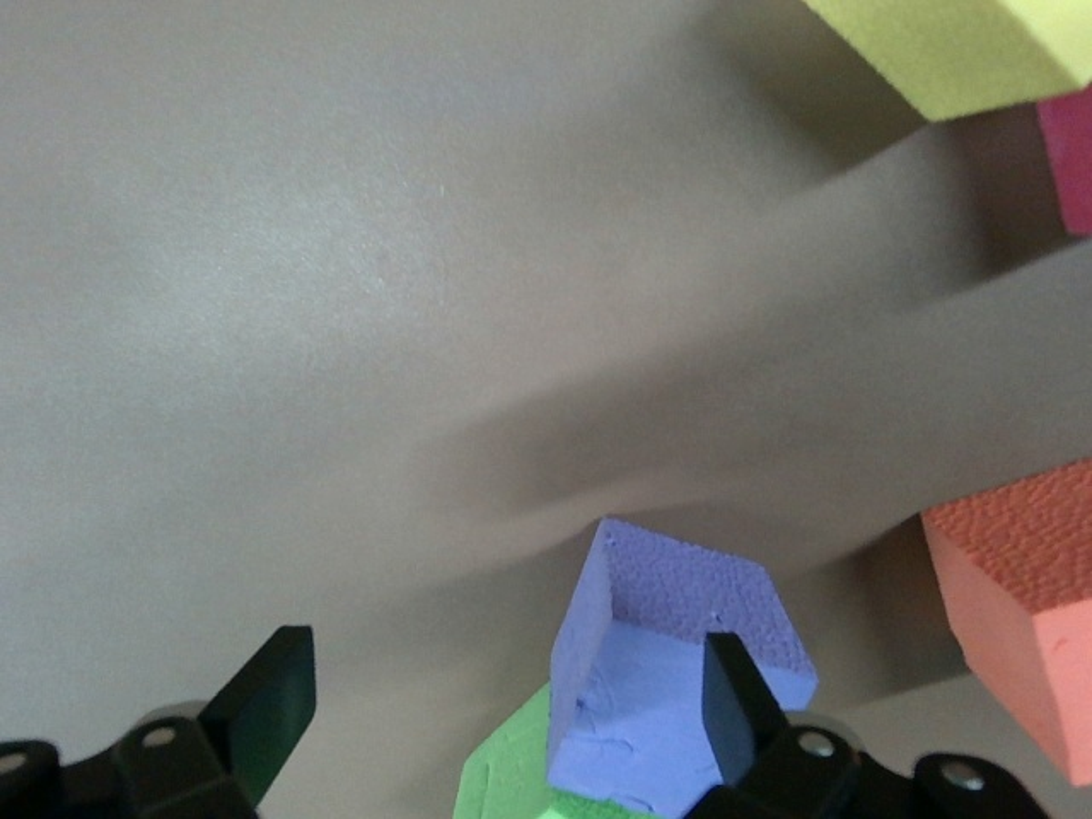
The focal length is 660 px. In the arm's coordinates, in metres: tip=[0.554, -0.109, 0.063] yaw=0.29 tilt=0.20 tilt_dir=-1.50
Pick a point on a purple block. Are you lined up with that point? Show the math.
Purple block: pixel (627, 734)
Going straight down, the gripper lands at: (530, 538)
Error right in the image ≈ 0.029 m
Error up in the image ≈ -0.031 m
Image right, in the arm's axes = (cos(yaw), sin(yaw)) = (cos(0.29), sin(0.29)) = (0.958, 0.286)
Image up, in the arm's axes = (-sin(yaw), cos(yaw)) = (-0.286, 0.958)
Move = error right · image right + error up · image up = 0.029 · (0.958, 0.286) + (-0.031) · (-0.286, 0.958) = (0.037, -0.021) m
Goal = tip + move = (0.554, -0.109) + (0.037, -0.021) = (0.591, -0.130) m
Distance to move = √(0.037² + (-0.021)²) = 0.043 m
Lined up (within 0.02 m)? 0.043 ≥ 0.02, so no
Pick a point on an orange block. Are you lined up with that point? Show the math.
Orange block: pixel (1010, 546)
Going straight down, the gripper lands at: (530, 538)
Error right in the image ≈ 0.145 m
Error up in the image ≈ 0.012 m
Image right, in the arm's axes = (cos(yaw), sin(yaw)) = (cos(0.29), sin(0.29)) = (0.958, 0.286)
Image up, in the arm's axes = (-sin(yaw), cos(yaw)) = (-0.286, 0.958)
Move = error right · image right + error up · image up = 0.145 · (0.958, 0.286) + 0.012 · (-0.286, 0.958) = (0.135, 0.053) m
Goal = tip + move = (0.554, -0.109) + (0.135, 0.053) = (0.689, -0.056) m
Distance to move = √(0.135² + 0.053²) = 0.145 m
Lined up (within 0.02 m)? 0.145 ≥ 0.02, so no
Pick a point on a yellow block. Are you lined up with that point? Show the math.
Yellow block: pixel (961, 58)
Going straight down, the gripper lands at: (530, 538)
Error right in the image ≈ 0.105 m
Error up in the image ≈ 0.140 m
Image right, in the arm's axes = (cos(yaw), sin(yaw)) = (cos(0.29), sin(0.29)) = (0.958, 0.286)
Image up, in the arm's axes = (-sin(yaw), cos(yaw)) = (-0.286, 0.958)
Move = error right · image right + error up · image up = 0.105 · (0.958, 0.286) + 0.140 · (-0.286, 0.958) = (0.061, 0.164) m
Goal = tip + move = (0.554, -0.109) + (0.061, 0.164) = (0.615, 0.055) m
Distance to move = √(0.061² + 0.164²) = 0.175 m
Lined up (within 0.02 m)? 0.175 ≥ 0.02, so no
